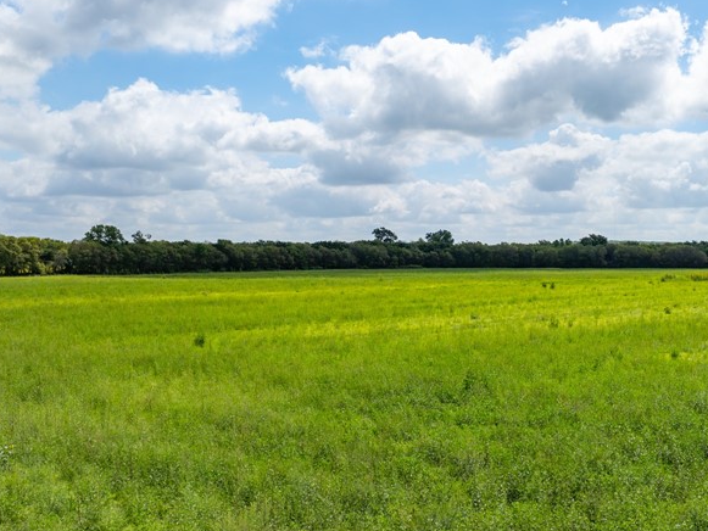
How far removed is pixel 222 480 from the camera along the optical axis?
35.2ft

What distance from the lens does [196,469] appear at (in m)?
11.2

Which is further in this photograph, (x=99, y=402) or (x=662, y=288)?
(x=662, y=288)

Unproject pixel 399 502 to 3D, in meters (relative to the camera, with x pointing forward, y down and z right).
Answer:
(9.23, 3.30, 0.63)

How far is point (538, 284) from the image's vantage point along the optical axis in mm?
70123

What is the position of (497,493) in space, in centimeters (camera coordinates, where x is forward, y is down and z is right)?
(942, 329, 206)

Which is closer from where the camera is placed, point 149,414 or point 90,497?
point 90,497

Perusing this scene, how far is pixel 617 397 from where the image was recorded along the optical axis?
14818 mm

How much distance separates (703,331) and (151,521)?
24495 mm

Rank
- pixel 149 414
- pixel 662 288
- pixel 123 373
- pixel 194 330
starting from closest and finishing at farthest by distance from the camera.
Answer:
pixel 149 414
pixel 123 373
pixel 194 330
pixel 662 288

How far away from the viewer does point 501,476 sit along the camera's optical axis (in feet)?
33.0

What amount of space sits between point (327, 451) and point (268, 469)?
4.41 feet

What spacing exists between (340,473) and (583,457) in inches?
155

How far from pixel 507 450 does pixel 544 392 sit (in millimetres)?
4859

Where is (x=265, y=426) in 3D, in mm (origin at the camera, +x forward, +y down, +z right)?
(13647, 3249, -1749)

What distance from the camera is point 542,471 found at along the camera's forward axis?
33.1 ft

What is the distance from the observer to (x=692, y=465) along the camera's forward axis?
10.2m

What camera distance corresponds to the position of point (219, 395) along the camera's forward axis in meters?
17.1

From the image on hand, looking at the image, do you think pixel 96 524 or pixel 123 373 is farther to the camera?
pixel 123 373

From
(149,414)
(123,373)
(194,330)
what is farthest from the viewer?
(194,330)

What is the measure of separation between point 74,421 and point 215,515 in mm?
6812

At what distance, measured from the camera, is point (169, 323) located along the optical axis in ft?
116

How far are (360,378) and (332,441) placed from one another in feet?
19.5
